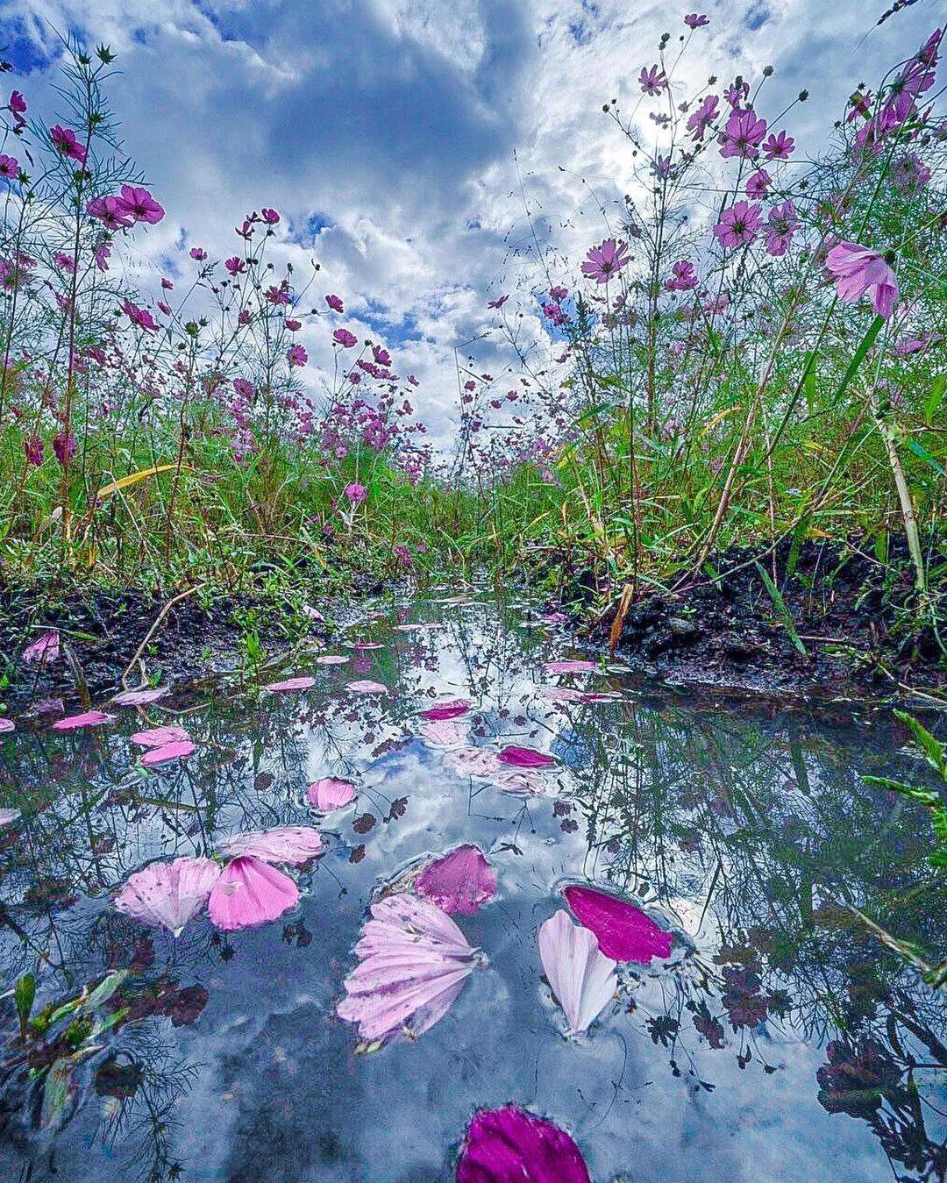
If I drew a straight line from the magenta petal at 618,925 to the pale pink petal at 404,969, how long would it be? Around 6.0 cm.
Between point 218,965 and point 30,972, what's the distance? approx 4.9 cm
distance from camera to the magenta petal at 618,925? About 17.6 cm from the camera.
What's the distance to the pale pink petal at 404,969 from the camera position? Maybe 16.4 cm.
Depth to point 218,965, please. 16.5 cm.
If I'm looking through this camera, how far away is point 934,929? Depth: 16.9 cm.
